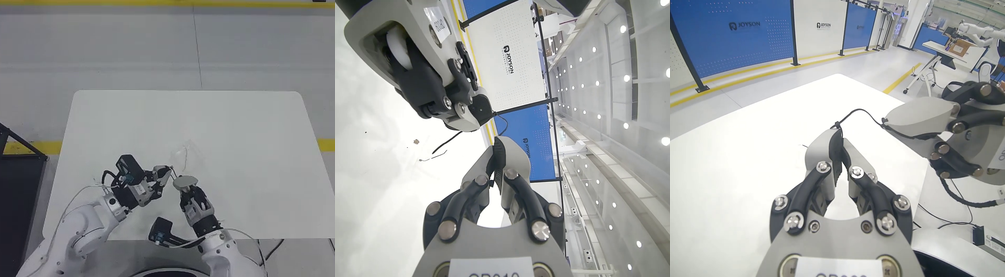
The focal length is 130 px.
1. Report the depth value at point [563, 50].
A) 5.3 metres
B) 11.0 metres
A)
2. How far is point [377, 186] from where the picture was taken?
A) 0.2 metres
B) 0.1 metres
A)
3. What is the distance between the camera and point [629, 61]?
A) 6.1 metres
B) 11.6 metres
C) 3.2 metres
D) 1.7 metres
C)
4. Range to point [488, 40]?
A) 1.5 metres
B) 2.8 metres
A)
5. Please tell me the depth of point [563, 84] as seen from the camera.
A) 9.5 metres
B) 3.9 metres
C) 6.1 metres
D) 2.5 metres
C)
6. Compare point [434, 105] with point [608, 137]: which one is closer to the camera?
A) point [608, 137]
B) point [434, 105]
B)
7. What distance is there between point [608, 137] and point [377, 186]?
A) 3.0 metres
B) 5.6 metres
B)
